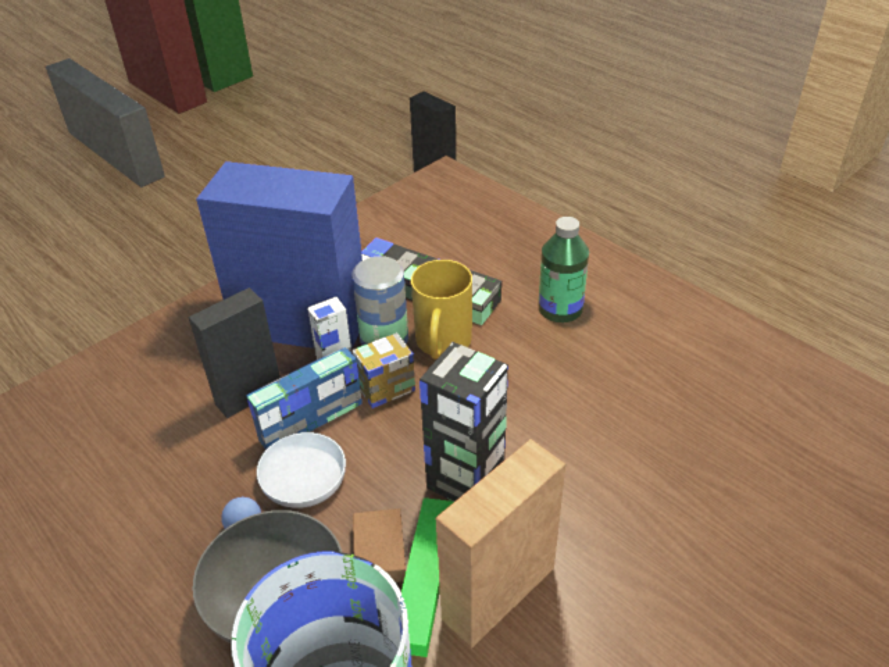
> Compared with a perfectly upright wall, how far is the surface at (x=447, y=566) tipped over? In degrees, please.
0 deg
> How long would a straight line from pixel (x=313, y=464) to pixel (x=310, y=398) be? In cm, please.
8 cm
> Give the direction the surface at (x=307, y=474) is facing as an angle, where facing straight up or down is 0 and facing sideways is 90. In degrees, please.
0 deg
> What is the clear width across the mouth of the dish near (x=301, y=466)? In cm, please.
10 cm
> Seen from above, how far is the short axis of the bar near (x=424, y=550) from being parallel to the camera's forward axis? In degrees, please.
80 deg
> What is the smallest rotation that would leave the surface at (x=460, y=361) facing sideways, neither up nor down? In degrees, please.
90 deg
